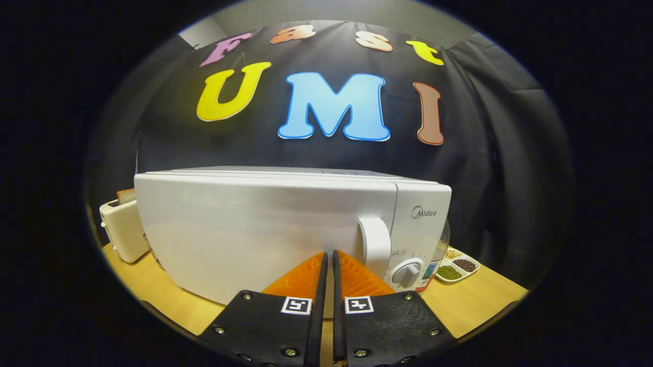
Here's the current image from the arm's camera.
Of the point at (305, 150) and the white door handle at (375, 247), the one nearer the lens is the white door handle at (375, 247).
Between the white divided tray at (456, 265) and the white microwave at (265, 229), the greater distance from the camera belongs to the white divided tray.
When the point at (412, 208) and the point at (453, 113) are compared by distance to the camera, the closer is the point at (412, 208).
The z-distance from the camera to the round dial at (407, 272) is fourteen centimetres.
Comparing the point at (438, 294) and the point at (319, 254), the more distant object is the point at (438, 294).
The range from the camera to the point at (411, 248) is fifteen centimetres.
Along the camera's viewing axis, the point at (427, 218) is fourteen centimetres out.
